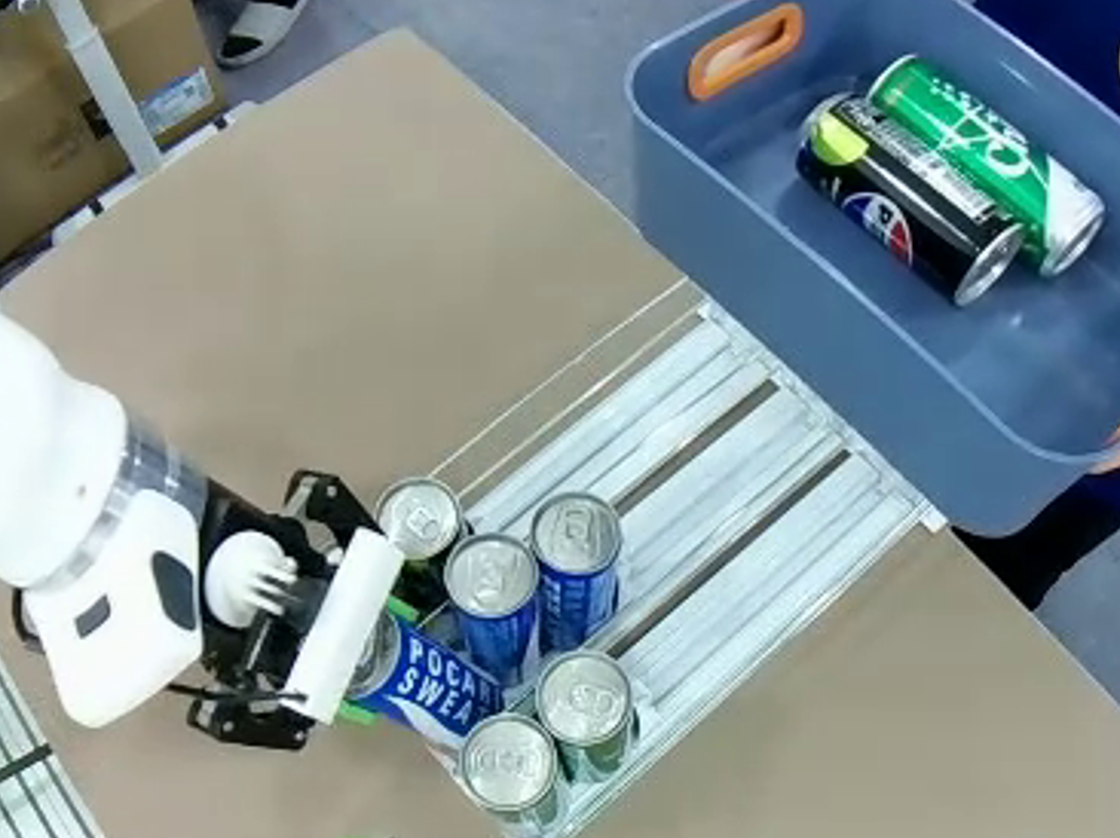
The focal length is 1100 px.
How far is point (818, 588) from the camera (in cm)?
75.2
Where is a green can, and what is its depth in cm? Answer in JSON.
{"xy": [916, 96], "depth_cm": 51.8}
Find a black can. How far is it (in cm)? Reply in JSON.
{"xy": [861, 160], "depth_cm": 51.5}
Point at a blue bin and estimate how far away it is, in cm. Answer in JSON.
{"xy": [809, 282], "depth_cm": 47.4}
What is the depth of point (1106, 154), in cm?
49.6
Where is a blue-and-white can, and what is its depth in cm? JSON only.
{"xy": [576, 527], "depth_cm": 61.5}
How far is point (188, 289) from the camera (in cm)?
82.6
